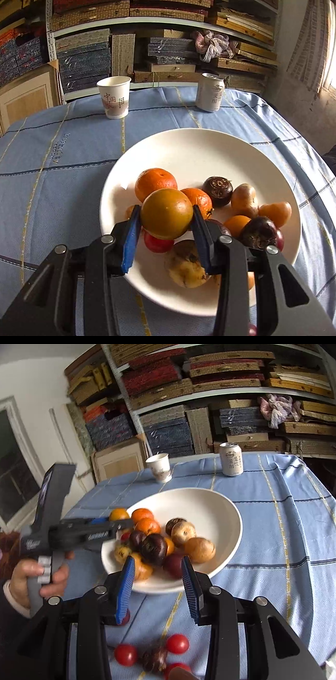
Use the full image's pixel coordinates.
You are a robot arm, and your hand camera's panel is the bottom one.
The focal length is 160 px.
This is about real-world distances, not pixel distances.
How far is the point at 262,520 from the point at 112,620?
294 mm

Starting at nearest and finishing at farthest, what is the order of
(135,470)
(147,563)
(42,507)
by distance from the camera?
(42,507)
(147,563)
(135,470)

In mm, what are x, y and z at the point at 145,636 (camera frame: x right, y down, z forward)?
(-27, 161, 159)

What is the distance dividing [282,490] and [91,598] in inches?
16.02

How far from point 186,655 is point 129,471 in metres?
1.423

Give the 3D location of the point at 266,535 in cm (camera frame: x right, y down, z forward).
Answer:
(17.1, 3.8, 23.6)

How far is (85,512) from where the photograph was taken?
50.4 cm

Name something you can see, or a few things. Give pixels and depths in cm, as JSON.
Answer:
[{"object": "bench", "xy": [287, 524], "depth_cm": 23.4}]

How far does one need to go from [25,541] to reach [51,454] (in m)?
1.458

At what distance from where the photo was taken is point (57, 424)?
1084 millimetres

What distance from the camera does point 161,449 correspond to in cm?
135.3

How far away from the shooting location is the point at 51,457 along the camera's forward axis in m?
1.106

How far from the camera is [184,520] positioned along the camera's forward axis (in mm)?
279

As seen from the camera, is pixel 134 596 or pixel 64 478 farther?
pixel 134 596

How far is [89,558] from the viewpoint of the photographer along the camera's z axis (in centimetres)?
31.3

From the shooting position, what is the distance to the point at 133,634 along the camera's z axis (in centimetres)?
16.3

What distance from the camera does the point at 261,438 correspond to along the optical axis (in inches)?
39.43

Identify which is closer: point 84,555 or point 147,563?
point 147,563
